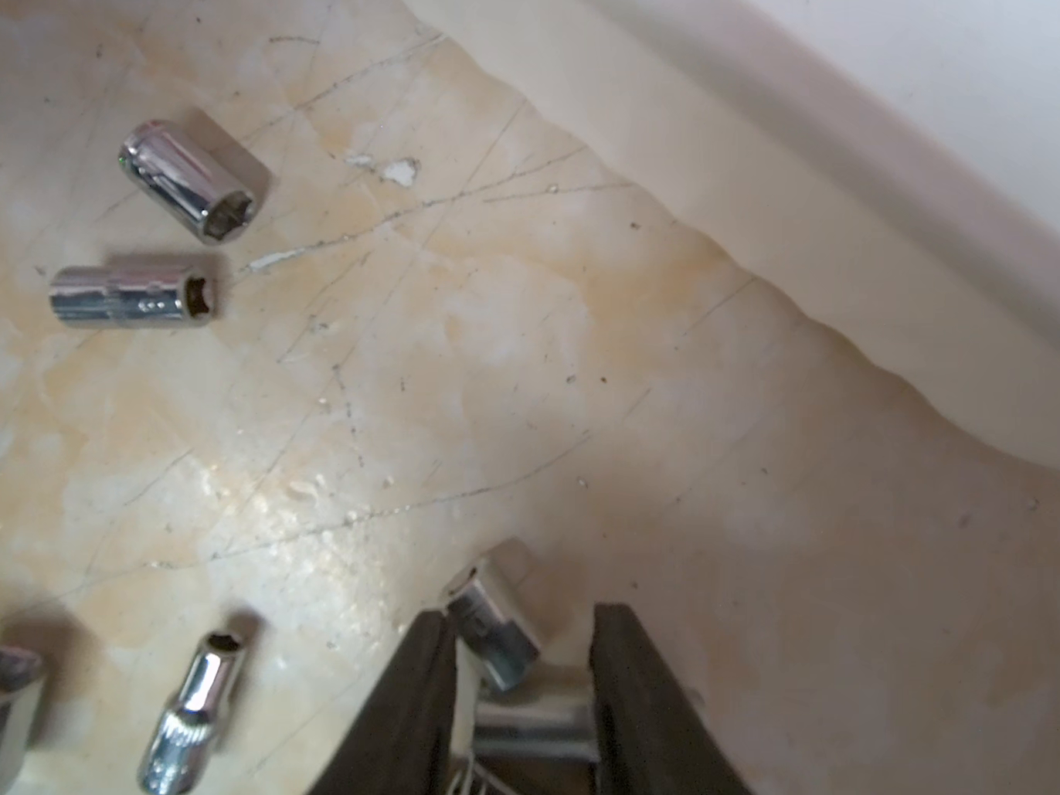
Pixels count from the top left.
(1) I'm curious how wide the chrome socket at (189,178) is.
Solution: 13 millimeters.
